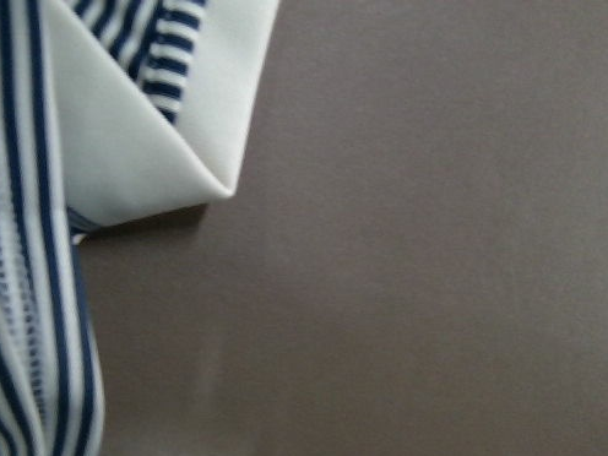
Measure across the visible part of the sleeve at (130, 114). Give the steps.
Actual size ≈ 5.0 cm
Opposite edges: (58, 114), (250, 114)
Size in the image = 250 - 58 = 192 px
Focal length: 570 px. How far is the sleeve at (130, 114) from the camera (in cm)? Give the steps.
Distance = focal length * actual size / size in the image = 570 * 5.0 / 192 = 14.8 cm
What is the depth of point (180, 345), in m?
0.165
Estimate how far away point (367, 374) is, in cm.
18.3
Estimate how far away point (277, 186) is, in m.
0.170
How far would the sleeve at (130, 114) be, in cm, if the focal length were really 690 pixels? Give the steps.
Distance = focal length * actual size / size in the image = 690 * 5.0 / 192 = 18.0 cm
